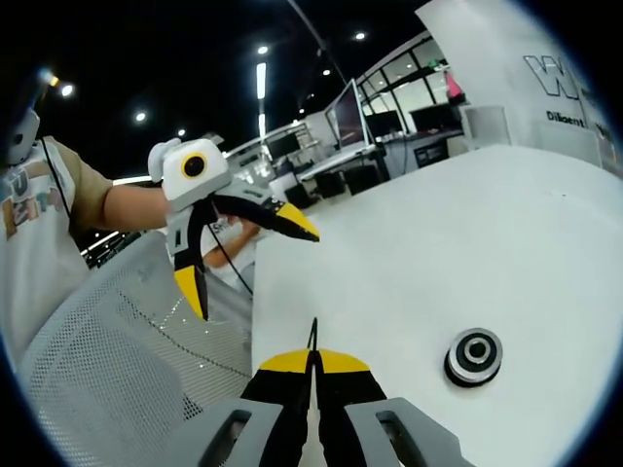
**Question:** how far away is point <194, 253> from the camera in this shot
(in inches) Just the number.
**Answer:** 6.5

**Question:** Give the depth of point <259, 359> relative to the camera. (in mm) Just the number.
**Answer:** 182

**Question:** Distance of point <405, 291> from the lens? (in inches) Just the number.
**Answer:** 7.5

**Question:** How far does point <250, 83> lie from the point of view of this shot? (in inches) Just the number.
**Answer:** 92.7

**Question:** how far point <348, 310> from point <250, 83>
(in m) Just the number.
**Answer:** 3.554

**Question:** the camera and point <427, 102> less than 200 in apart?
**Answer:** yes

